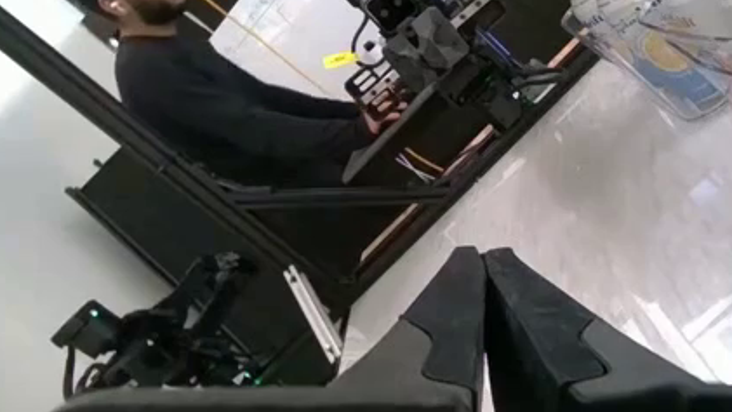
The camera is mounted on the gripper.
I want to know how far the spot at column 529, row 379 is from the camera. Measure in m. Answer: about 0.07m
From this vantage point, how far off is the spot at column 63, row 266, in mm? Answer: about 2879mm
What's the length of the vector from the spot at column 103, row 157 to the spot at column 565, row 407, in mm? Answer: about 3692mm
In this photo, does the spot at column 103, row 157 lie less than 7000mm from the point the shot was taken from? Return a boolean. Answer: true
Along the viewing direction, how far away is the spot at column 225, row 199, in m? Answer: about 0.82m
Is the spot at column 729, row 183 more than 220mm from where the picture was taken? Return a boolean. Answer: true
